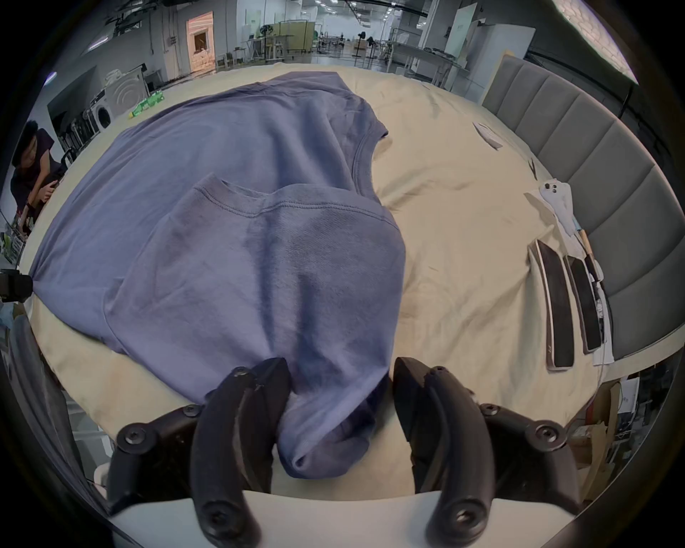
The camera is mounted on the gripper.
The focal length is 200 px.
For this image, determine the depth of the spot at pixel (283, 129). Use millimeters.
Maybe 207 millimeters.
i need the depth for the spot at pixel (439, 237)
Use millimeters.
I'd say 161 millimeters.
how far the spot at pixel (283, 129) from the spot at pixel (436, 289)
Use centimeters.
Roughly 25.1 centimeters.
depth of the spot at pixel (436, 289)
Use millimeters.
Estimated at 139 millimeters.
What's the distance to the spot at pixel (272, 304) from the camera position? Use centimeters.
I'd say 11.8 centimeters.
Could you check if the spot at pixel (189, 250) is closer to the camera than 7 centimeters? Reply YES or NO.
NO
